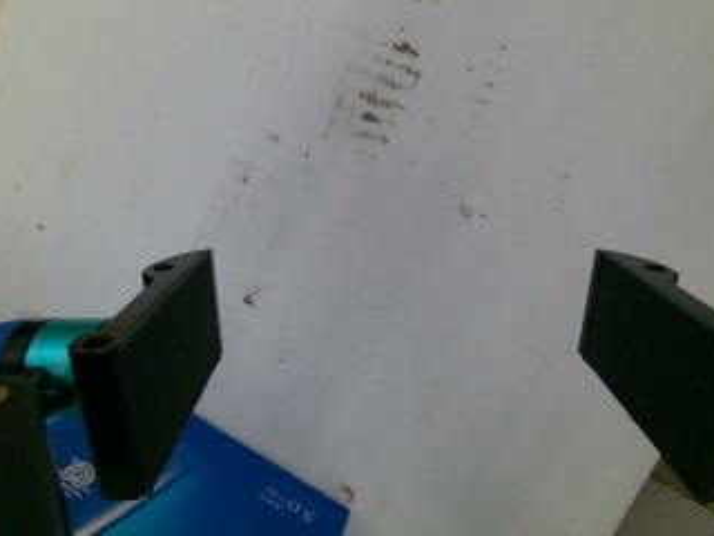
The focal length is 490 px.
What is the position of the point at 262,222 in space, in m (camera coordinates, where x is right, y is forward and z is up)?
(-0.060, 0.305, 0.029)

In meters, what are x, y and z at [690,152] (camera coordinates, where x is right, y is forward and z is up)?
(0.186, 0.267, 0.064)

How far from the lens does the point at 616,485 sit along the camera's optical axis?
0.278 meters

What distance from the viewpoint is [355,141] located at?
29.4cm

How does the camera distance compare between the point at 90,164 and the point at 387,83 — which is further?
the point at 90,164

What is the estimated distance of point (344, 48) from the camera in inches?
11.54

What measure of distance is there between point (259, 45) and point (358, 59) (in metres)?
0.063

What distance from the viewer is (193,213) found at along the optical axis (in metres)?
0.312

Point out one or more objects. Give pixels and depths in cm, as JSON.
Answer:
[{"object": "smears", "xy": [378, 94], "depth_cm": 29.1}]

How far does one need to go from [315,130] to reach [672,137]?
20.4 cm

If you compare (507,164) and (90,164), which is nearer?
(507,164)

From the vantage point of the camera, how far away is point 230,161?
0.306 meters

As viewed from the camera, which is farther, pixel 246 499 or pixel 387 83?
pixel 387 83

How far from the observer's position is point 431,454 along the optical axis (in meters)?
0.294

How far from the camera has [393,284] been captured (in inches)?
11.57

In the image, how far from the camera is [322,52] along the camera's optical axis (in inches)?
11.63

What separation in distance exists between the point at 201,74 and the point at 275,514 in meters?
0.267

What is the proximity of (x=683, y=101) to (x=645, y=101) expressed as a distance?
20mm
